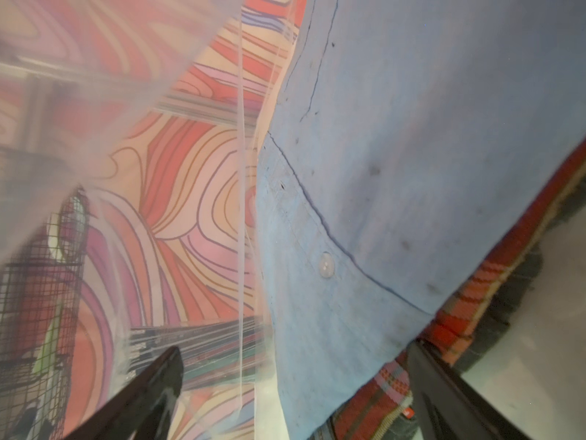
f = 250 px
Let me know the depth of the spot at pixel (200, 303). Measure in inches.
19 inches
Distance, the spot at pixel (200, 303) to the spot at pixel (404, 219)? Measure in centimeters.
47 centimeters
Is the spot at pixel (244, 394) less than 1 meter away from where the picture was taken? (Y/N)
Y
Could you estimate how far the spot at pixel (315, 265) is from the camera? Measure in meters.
0.14 meters
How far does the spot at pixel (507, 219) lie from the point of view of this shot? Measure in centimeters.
7 centimeters
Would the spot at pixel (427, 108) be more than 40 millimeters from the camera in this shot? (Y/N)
Y
